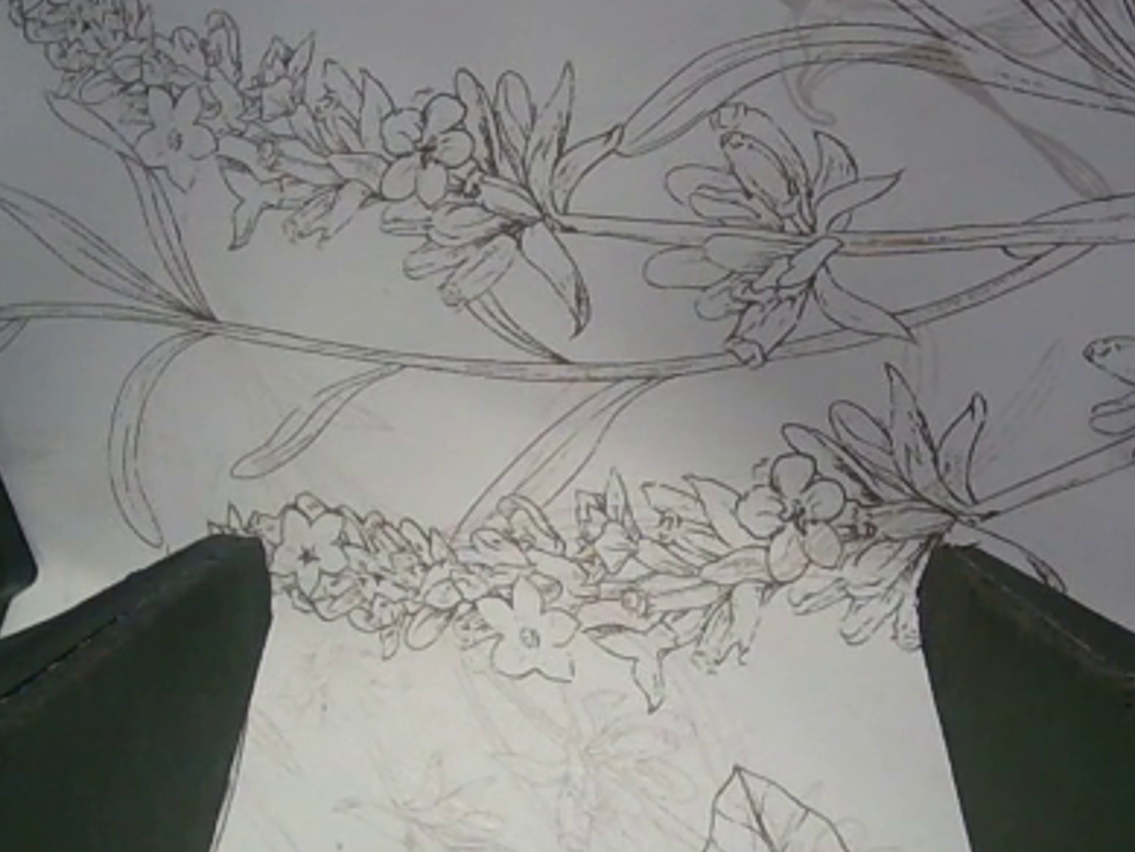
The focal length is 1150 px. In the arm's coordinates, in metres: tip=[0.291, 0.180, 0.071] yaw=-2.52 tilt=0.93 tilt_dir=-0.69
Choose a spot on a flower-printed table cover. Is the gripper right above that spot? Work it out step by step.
Flower-printed table cover: at (611, 188)
Spot straight below the gripper: (696, 532)
Error right in the picture ≈ -0.015 m
Error up in the picture ≈ 0.063 m
Picture right, in the arm's axes = (cos(yaw), sin(yaw)) = (cos(-2.52), sin(-2.52)) = (-0.813, -0.582)
Picture up, in the arm's axes = (-sin(yaw), cos(yaw)) = (0.582, -0.813)
Move = error right · picture right + error up · picture up = -0.015 · (-0.813, -0.582) + 0.063 · (0.582, -0.813) = (0.049, -0.042) m
New position = tip + move = (0.291, 0.180) + (0.049, -0.042) = (0.340, 0.138) m
Distance to move = √(0.049² + (-0.042)²) = 0.065 m
Lined up (within 0.02 m)? 0.065 ≥ 0.02, so no
